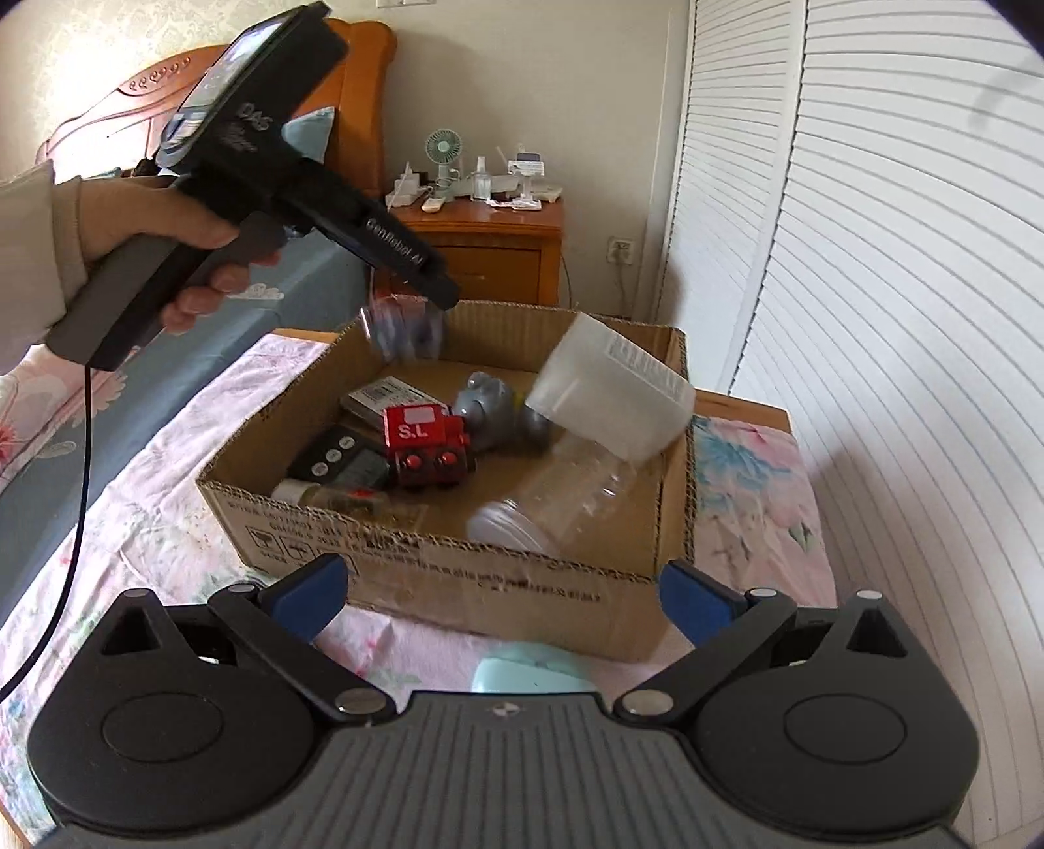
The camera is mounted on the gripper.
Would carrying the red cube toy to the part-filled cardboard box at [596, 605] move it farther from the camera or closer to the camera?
Closer.
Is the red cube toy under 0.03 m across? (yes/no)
No.
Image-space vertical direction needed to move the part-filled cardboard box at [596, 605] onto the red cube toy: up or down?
Up.
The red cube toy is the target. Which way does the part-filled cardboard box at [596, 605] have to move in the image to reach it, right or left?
Left.
